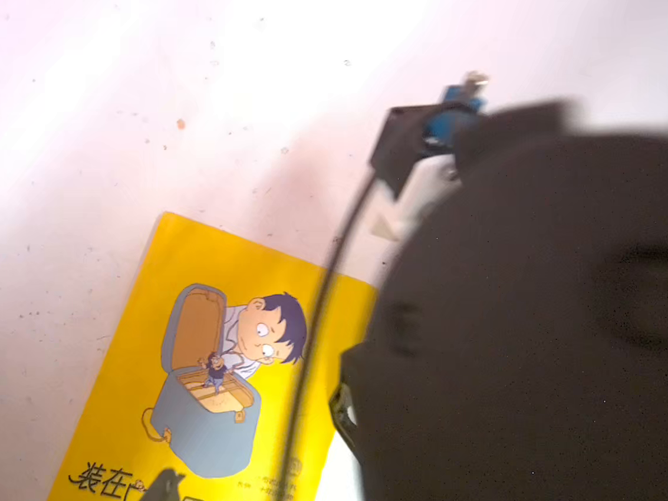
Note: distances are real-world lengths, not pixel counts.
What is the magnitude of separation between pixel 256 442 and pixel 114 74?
0.258 m

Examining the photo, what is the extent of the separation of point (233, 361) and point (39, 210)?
16.6 centimetres

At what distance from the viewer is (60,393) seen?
22.0cm

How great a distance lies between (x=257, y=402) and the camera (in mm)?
231

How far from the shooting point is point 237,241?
0.254 meters

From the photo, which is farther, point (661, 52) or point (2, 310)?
point (661, 52)

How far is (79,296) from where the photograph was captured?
234 millimetres

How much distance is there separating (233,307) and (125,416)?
9.0 centimetres

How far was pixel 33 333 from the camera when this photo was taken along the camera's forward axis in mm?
226

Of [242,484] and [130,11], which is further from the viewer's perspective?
[130,11]

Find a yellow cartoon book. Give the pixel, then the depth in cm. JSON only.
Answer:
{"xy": [208, 402], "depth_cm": 22.8}

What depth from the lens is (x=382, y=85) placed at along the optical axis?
0.290m

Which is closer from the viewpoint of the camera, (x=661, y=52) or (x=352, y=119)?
(x=352, y=119)

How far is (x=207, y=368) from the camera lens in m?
0.233

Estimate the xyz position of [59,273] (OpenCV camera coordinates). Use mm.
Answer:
(-182, 14, 236)

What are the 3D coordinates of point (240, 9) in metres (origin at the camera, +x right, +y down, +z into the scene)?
(-0.071, -0.167, 0.295)

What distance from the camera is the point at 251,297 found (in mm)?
246

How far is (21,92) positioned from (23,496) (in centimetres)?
25.6
